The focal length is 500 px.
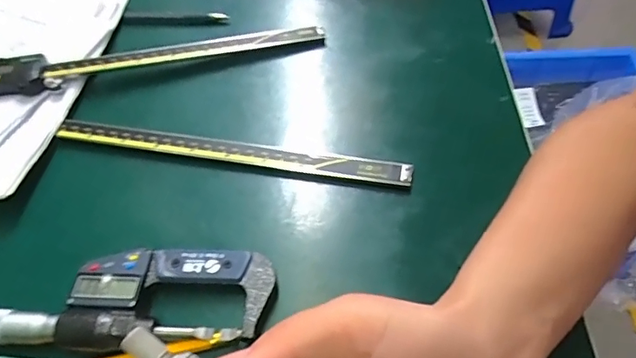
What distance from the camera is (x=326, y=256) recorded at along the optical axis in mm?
301

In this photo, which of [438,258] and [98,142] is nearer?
[438,258]

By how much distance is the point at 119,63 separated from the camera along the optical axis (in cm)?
37.5

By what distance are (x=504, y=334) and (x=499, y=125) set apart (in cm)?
18.5

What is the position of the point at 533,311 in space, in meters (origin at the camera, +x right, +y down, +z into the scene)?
(0.087, 0.054, 0.205)

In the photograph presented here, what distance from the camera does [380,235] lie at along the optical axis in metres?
0.306

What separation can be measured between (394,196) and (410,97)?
87 mm

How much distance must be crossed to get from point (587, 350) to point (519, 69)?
66.0cm

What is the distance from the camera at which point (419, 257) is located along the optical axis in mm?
296

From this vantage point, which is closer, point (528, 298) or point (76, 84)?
point (528, 298)

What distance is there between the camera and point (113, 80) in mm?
375

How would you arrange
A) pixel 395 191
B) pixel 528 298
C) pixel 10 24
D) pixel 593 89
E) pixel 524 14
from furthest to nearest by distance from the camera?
pixel 524 14
pixel 593 89
pixel 10 24
pixel 395 191
pixel 528 298

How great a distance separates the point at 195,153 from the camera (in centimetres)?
33.9

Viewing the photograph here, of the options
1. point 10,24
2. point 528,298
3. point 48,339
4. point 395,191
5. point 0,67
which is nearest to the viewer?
point 528,298

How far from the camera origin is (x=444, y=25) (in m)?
0.392

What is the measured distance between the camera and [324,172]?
1.069ft

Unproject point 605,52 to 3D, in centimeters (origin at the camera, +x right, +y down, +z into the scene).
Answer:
(46.0, -20.2, 80.9)

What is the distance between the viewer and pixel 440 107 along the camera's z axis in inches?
14.21

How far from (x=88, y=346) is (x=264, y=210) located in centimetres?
12.2

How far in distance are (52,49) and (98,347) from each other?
0.811 feet

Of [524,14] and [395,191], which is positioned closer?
[395,191]

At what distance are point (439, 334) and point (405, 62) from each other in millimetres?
251

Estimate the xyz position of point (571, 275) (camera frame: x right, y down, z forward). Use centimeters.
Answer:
(11.4, 4.3, 22.7)
